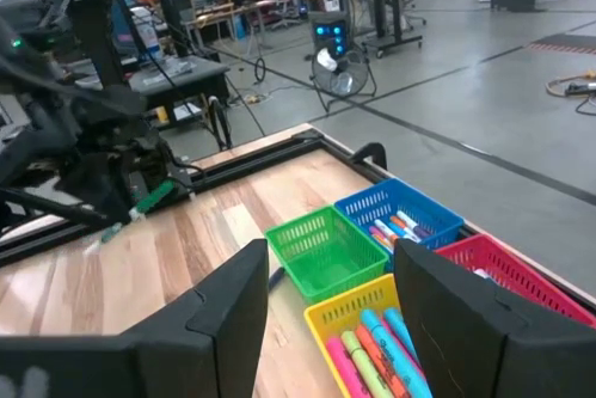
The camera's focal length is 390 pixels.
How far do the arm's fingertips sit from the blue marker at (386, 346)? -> The blue marker at (386, 346) is 32.0 centimeters away.
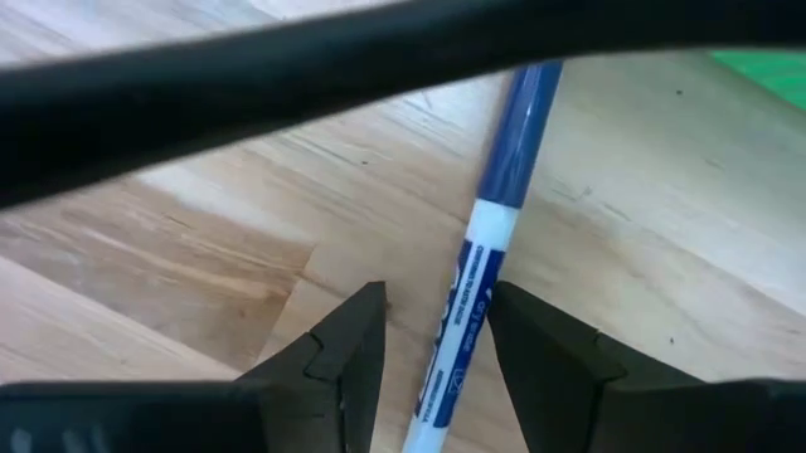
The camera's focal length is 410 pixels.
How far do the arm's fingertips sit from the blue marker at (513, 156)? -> The blue marker is 4.2 centimeters away.
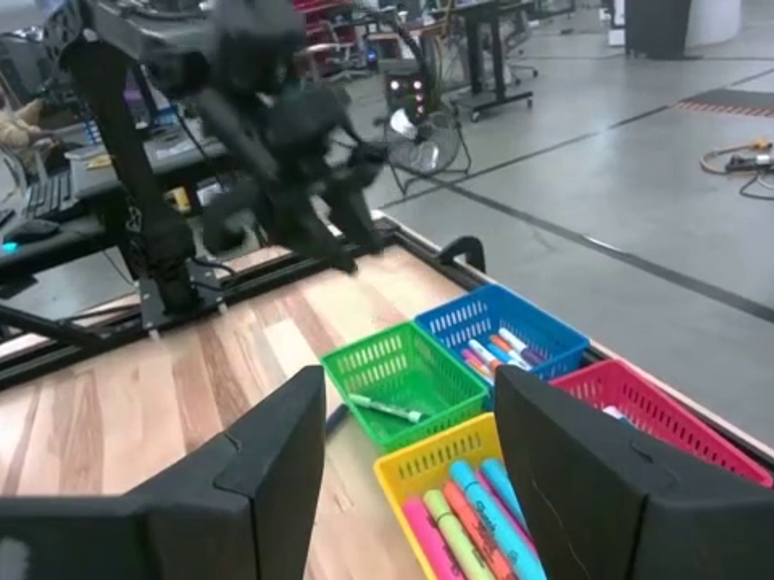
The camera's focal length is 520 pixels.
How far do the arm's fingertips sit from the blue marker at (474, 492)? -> The blue marker at (474, 492) is 32.8 centimeters away.
